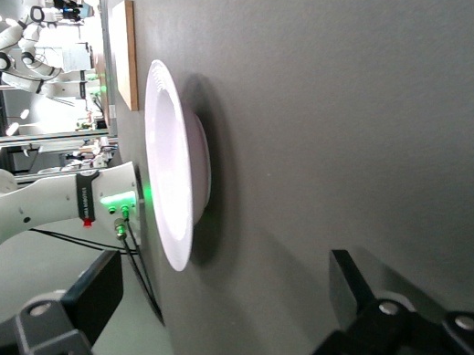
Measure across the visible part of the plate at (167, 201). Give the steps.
True size ≈ 16.3 cm
Edge pixels: (170, 73), (188, 260)
Size in the image = √((188 − 170)² + (260 − 73)²) = 188 px
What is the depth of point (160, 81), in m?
0.369
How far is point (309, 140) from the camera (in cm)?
18.4
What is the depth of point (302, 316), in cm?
20.6
